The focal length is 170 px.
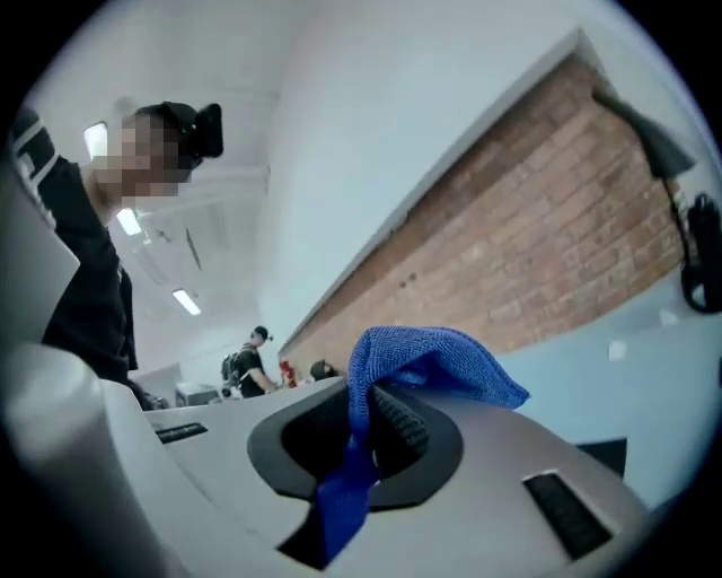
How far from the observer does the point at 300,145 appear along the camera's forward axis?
919 mm

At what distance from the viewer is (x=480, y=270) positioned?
1.791 feet

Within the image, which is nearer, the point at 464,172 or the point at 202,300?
the point at 464,172

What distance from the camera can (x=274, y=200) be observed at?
4.801 ft

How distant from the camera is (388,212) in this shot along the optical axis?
607 mm

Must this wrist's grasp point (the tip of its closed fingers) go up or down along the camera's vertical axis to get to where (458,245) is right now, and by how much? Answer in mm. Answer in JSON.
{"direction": "up", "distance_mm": 218}

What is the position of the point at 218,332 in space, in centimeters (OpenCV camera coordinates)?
(-342.8, 103.3, 332.4)

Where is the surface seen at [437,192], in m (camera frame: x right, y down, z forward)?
(0.291, -0.373, 0.574)

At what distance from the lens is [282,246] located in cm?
156.1

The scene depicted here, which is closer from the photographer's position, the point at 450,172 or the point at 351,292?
the point at 450,172

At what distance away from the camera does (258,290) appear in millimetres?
3241

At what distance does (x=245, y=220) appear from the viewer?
2307 mm

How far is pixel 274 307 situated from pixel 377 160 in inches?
98.31

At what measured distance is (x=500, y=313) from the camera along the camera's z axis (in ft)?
1.708

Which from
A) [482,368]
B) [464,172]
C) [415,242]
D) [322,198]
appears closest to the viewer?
[482,368]

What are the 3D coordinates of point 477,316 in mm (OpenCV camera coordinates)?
(456, 107, 589)

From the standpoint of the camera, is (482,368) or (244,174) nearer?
(482,368)

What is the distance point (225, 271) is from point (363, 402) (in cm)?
424.0

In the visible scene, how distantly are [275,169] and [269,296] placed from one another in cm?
190.9

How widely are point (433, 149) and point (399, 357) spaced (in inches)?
23.45

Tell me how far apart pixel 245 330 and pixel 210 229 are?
2.681 meters

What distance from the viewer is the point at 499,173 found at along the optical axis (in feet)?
1.304

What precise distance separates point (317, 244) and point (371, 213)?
49.9 cm

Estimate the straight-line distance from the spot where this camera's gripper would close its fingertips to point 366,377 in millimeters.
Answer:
20

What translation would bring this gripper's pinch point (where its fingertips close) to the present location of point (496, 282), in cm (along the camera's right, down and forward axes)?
(48.6, -7.6, 40.4)

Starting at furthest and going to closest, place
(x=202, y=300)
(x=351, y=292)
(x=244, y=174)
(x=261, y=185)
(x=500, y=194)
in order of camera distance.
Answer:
1. (x=202, y=300)
2. (x=261, y=185)
3. (x=244, y=174)
4. (x=351, y=292)
5. (x=500, y=194)

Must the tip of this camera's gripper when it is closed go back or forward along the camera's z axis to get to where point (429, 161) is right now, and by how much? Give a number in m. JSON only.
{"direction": "forward", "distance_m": 0.329}
